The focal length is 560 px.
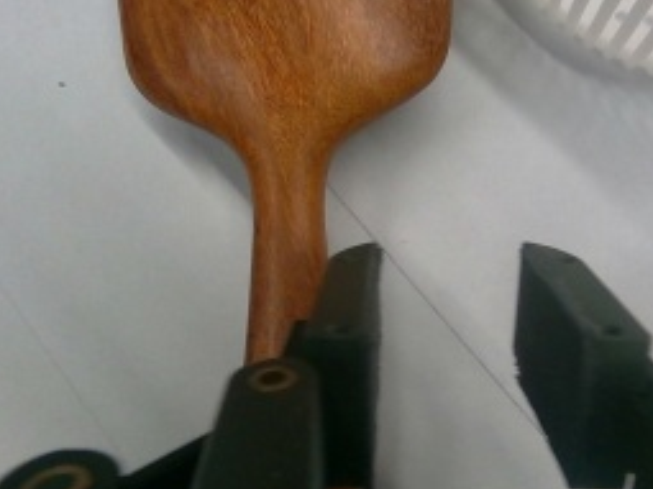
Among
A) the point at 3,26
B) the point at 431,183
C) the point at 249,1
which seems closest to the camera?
the point at 249,1

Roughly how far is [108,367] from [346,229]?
7.8 centimetres

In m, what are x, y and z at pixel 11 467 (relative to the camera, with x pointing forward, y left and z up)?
(0.166, 0.087, -0.063)

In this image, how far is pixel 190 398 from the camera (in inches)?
6.30

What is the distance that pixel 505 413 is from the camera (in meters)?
0.144

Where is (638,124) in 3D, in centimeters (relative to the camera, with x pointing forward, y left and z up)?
(15.0, -8.9, 3.5)

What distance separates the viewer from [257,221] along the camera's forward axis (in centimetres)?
13.6

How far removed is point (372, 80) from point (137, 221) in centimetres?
8.4

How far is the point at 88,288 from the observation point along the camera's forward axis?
171 millimetres

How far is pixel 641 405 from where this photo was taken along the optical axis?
64 millimetres

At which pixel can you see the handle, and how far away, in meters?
[285, 252], 0.133 meters

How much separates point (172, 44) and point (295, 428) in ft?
0.350

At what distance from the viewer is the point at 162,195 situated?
6.77 inches

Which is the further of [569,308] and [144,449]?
[144,449]

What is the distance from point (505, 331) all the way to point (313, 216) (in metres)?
0.061

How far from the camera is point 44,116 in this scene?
0.183m

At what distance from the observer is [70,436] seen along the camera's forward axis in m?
0.164

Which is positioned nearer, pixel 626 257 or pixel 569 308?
pixel 569 308
